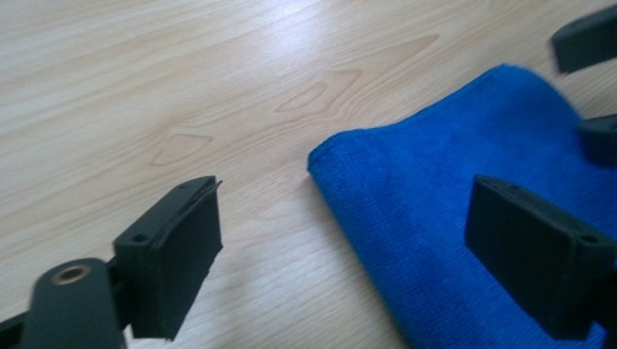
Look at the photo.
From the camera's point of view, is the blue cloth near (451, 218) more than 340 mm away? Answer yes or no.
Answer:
No
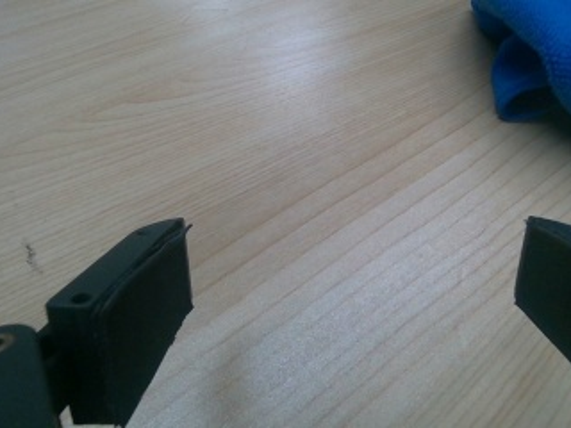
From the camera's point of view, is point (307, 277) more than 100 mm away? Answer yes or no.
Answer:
Yes
